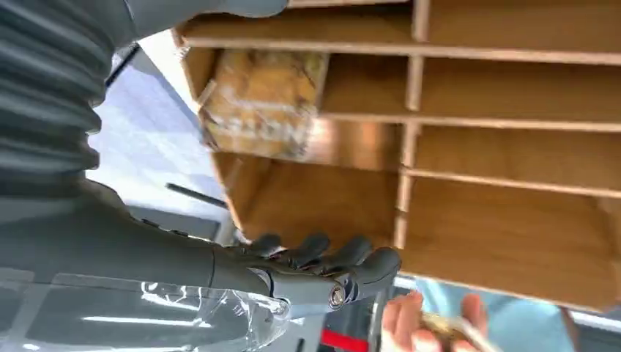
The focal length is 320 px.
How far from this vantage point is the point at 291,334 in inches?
38.44
